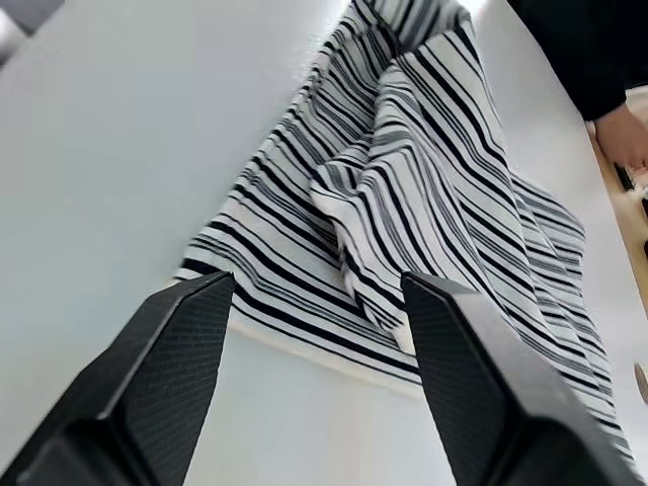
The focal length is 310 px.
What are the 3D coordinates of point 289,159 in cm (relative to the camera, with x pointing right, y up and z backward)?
(-1.7, 5.2, -15.8)

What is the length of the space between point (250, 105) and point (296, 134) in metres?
0.03

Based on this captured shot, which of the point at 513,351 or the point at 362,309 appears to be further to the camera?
the point at 362,309

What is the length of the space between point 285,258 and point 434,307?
0.08 metres

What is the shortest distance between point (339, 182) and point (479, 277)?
115 mm

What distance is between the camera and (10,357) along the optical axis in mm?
91

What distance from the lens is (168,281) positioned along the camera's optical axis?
0.12m

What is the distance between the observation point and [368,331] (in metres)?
0.15

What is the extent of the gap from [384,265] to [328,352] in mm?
49

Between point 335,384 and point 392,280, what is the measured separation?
55mm

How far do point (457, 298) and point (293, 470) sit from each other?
0.318ft

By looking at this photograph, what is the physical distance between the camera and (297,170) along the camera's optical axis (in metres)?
0.16

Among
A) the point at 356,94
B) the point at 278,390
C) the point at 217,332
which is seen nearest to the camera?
the point at 217,332

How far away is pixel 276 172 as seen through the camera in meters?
0.15

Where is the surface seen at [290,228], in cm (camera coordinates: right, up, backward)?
(-1.5, 1.5, -14.5)

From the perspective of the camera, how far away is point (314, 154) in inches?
6.57

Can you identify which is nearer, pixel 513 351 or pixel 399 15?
pixel 513 351

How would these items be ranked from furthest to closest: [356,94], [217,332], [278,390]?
1. [356,94]
2. [278,390]
3. [217,332]

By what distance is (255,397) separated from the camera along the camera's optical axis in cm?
12.0

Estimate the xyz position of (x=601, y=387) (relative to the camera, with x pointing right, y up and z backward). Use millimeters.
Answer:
(223, -101, -243)

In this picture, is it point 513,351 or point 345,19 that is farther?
point 345,19

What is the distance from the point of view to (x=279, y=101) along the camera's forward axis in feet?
0.56

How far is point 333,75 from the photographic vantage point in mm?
198
